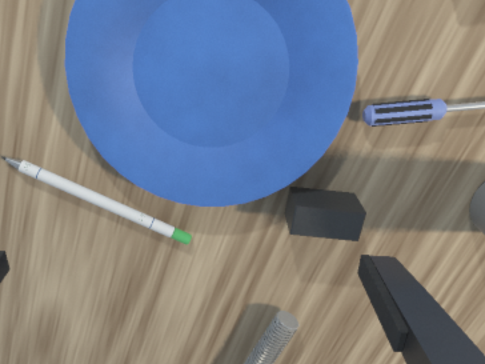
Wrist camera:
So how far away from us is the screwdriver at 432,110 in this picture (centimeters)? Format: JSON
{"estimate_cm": 27.5}
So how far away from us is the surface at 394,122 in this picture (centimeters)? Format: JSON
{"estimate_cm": 27.8}
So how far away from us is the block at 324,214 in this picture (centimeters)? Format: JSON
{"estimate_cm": 28.2}
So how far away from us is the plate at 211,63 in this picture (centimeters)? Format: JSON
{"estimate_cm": 26.7}
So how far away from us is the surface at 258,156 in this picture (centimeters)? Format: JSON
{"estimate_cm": 28.8}
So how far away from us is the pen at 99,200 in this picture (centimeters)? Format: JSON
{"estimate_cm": 29.9}
